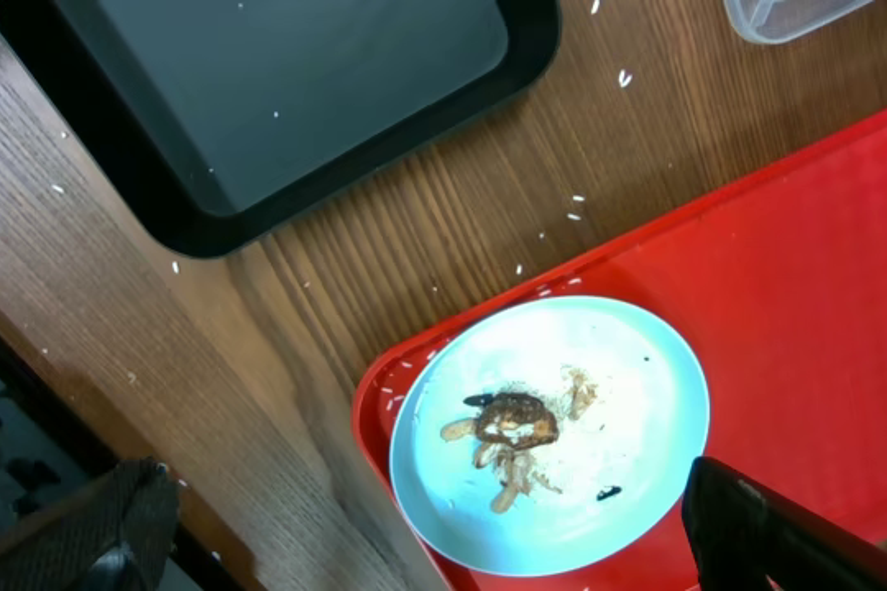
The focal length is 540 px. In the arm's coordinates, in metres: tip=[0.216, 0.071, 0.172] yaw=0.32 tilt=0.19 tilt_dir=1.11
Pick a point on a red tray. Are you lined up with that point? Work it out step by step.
Red tray: at (792, 270)
Going straight down, the gripper lands at: (379, 246)
Gap right in the image ≈ 0.236 m
Gap up in the image ≈ -0.018 m
Image right, in the arm's axes = (cos(yaw), sin(yaw)) = (cos(0.32), sin(0.32)) = (0.949, 0.315)
Image up, in the arm's axes = (-sin(yaw), cos(yaw)) = (-0.315, 0.949)
Move = gap right × image right + gap up × image up = 0.236 × (0.949, 0.315) + (-0.018) × (-0.315, 0.949) = (0.230, 0.057) m
Target = tip + move = (0.216, 0.071) + (0.230, 0.057) = (0.446, 0.128) m
Distance to move = √(0.230² + 0.057²) = 0.237 m
Lined up (within 0.02 m)? 0.237 ≥ 0.02, so no
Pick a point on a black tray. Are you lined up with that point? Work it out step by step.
Black tray: at (193, 215)
Going straight down, the gripper lands at: (379, 246)
Gap right in the image ≈ -0.086 m
Gap up in the image ≈ 0.019 m
Image right, in the arm's axes = (cos(yaw), sin(yaw)) = (cos(0.32), sin(0.32)) = (0.949, 0.315)
Image up, in the arm's axes = (-sin(yaw), cos(yaw)) = (-0.315, 0.949)
Move = gap right × image right + gap up × image up = -0.086 × (0.949, 0.315) + 0.019 × (-0.315, 0.949) = (-0.088, -0.009) m
Target = tip + move = (0.216, 0.071) + (-0.088, -0.009) = (0.128, 0.062) m
Distance to move = √((-0.088)² + (-0.009)²) = 0.088 m
Lined up (within 0.02 m)? 0.088 ≥ 0.02, so no
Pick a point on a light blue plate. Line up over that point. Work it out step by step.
Light blue plate: at (595, 334)
Going straight down, the gripper lands at: (379, 246)
Gap right in the image ≈ 0.116 m
Gap up in the image ≈ -0.049 m
Image right, in the arm's axes = (cos(yaw), sin(yaw)) = (cos(0.32), sin(0.32)) = (0.949, 0.315)
Image up, in the arm's axes = (-sin(yaw), cos(yaw)) = (-0.315, 0.949)
Move = gap right × image right + gap up × image up = 0.116 × (0.949, 0.315) + (-0.049) × (-0.315, 0.949) = (0.126, -0.010) m
Target = tip + move = (0.216, 0.071) + (0.126, -0.010) = (0.342, 0.061) m
Distance to move = √(0.126² + (-0.010)²) = 0.126 m
Lined up to begin with (within 0.02 m)? 0.126 ≥ 0.02, so no
